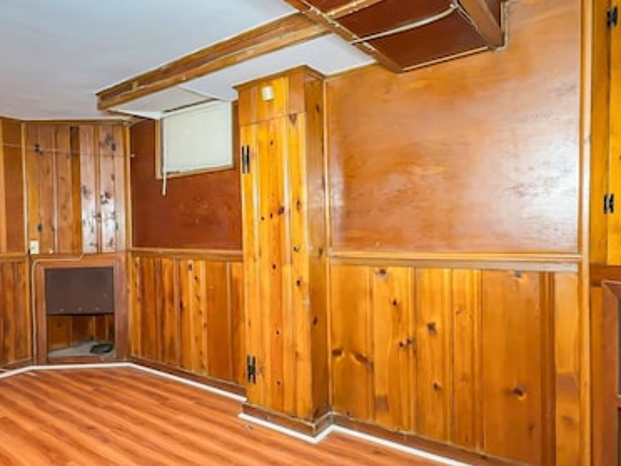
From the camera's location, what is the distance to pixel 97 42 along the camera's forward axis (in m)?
2.09

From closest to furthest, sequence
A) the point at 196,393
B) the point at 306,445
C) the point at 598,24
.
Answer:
the point at 598,24, the point at 306,445, the point at 196,393

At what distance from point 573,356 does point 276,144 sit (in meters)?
1.80

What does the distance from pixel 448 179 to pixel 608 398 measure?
3.69 ft

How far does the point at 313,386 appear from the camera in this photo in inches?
98.9

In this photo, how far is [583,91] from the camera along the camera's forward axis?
80.5 inches

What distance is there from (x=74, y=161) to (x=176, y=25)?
2.21m

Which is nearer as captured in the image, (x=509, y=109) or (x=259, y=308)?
(x=509, y=109)

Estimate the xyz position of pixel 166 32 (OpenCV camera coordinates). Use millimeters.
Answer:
(-762, -1037, 2064)

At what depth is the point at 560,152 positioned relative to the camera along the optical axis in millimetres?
2093

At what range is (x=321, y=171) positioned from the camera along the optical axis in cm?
263

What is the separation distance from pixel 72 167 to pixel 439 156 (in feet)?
10.2

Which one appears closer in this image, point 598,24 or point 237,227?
point 598,24

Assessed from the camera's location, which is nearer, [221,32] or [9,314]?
[221,32]

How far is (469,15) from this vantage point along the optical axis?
178cm

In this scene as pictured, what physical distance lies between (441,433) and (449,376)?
12.3 inches

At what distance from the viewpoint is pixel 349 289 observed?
2.61 metres

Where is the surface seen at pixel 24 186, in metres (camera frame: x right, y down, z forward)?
(-2.62, -0.43, 3.36)

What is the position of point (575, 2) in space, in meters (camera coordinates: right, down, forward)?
(1.07, -0.97, 2.05)

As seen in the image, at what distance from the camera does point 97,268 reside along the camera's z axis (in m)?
3.59

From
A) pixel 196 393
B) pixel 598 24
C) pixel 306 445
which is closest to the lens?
pixel 598 24

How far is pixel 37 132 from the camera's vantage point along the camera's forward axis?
342cm

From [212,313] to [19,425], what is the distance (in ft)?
4.95
